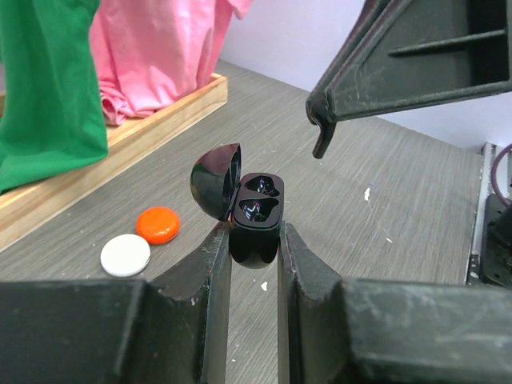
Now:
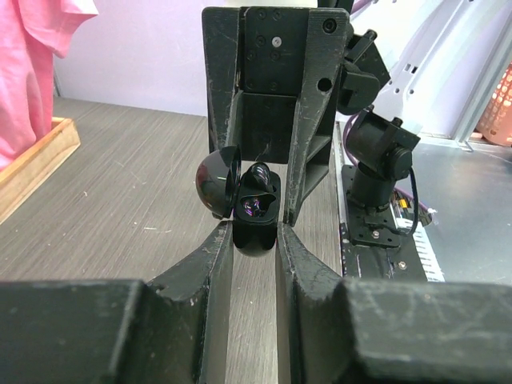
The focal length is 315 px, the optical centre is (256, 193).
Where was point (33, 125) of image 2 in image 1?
[197, 75]
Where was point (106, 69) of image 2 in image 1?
[264, 40]
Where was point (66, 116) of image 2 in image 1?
[222, 74]
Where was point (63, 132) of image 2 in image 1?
[218, 87]
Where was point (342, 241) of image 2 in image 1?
[470, 273]
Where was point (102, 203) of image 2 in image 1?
hidden
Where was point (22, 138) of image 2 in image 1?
[187, 84]
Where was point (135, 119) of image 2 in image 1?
[278, 92]
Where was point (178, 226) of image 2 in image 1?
[296, 199]
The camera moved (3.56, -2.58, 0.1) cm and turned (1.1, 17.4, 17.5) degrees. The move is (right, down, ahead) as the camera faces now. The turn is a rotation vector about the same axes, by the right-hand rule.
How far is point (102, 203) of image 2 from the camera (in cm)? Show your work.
In image 1: hidden, so can't triangulate
Estimated depth: about 47.1 cm
